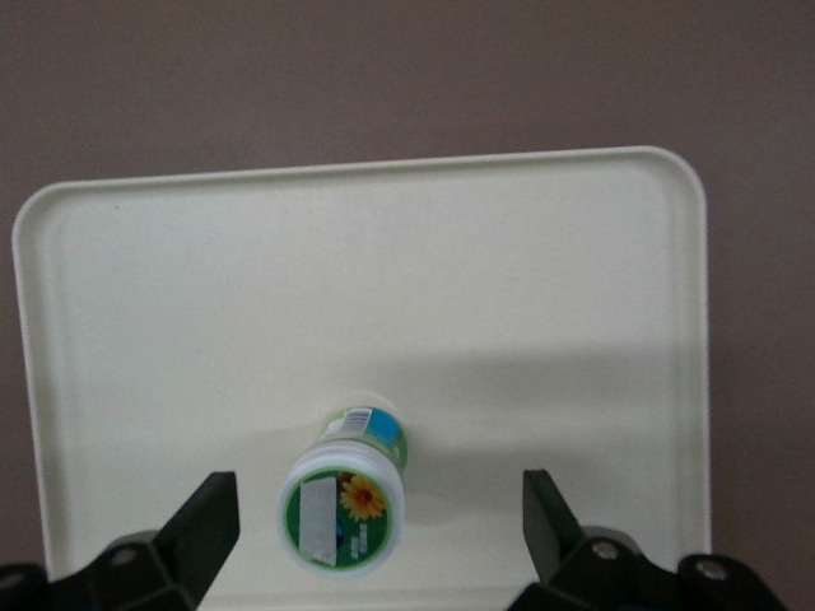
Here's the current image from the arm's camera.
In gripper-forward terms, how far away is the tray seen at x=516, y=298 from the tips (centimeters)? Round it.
About 13 cm.
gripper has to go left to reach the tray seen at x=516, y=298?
No
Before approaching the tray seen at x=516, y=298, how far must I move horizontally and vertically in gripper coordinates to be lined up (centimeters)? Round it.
7 cm to the right, 4 cm up.
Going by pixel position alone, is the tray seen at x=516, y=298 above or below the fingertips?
Above.
